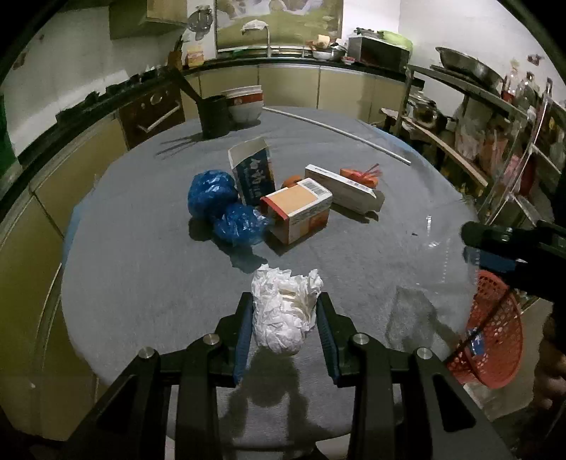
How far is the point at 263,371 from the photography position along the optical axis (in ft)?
0.577

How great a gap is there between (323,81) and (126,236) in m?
1.565

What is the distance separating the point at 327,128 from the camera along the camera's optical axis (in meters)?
0.539

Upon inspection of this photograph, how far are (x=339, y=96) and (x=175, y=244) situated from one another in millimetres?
1588

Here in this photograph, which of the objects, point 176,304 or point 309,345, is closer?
point 309,345

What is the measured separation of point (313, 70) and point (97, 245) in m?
1.586

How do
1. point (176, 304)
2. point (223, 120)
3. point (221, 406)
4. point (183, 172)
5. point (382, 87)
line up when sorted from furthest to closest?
point (382, 87) → point (223, 120) → point (183, 172) → point (176, 304) → point (221, 406)

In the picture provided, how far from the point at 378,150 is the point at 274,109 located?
387 millimetres

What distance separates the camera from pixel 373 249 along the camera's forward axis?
26.9 cm

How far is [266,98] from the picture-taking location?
51.57 inches

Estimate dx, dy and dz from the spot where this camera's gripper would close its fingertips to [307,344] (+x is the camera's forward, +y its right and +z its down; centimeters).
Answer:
(6.3, 2.5, 6.3)

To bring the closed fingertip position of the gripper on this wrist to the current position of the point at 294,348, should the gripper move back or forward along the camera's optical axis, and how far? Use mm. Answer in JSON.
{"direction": "back", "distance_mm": 30}

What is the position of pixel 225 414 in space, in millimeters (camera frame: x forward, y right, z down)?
(146, -52, 154)

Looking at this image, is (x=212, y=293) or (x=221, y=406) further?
(x=212, y=293)

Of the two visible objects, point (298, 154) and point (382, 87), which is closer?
point (298, 154)

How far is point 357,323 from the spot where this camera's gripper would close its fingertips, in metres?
0.119

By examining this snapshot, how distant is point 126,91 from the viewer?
491 millimetres

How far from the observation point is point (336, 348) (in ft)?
0.251

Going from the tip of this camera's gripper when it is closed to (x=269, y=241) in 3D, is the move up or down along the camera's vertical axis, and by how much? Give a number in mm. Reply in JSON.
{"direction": "up", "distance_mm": 37}

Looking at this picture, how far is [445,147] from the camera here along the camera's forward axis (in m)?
0.619

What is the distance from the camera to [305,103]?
134.0 centimetres

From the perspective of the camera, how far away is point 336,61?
1203 mm

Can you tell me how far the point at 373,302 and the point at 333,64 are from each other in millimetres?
1630

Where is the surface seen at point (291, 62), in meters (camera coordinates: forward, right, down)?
(1.112, 0.063, -1.239)

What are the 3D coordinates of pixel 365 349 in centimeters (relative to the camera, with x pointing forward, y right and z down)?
(7.1, 3.1, 4.0)

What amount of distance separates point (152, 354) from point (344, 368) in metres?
0.073

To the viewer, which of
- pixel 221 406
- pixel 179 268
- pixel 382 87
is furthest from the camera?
pixel 382 87
